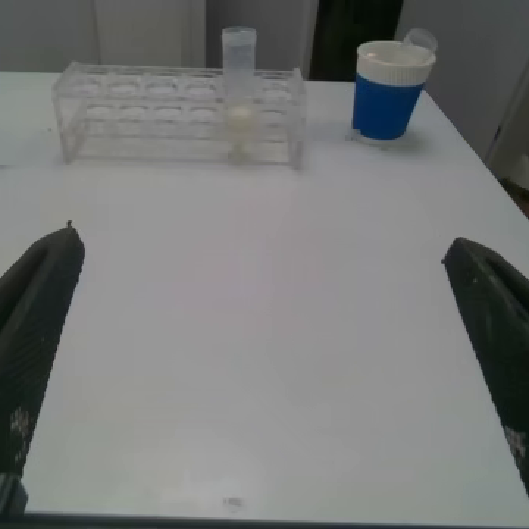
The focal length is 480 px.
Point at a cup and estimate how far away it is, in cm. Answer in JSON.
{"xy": [396, 63], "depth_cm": 50.1}
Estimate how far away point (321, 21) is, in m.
1.311
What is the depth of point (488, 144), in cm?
158.6
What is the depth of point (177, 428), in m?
0.265
